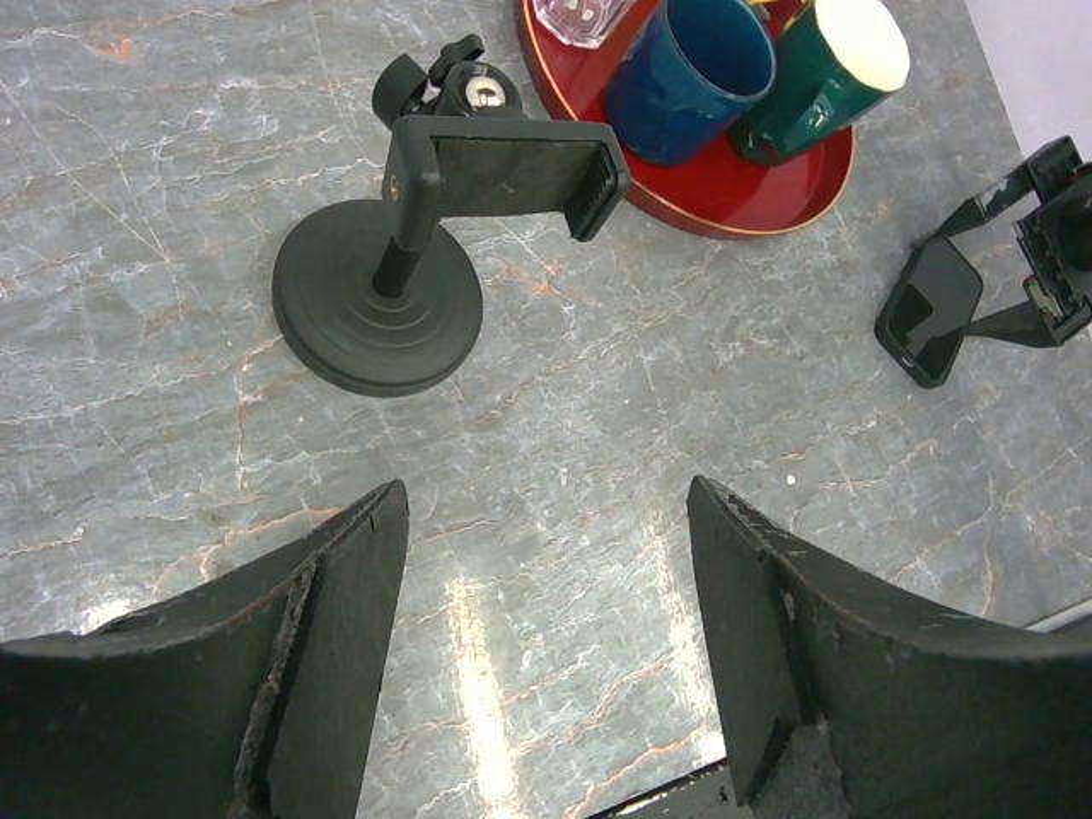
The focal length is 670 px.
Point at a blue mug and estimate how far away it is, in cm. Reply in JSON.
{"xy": [688, 92], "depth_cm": 40.7}
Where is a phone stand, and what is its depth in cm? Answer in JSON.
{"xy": [377, 290], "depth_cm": 34.9}
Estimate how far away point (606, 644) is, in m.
0.374
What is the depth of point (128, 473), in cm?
29.8
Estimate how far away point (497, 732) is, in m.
0.337
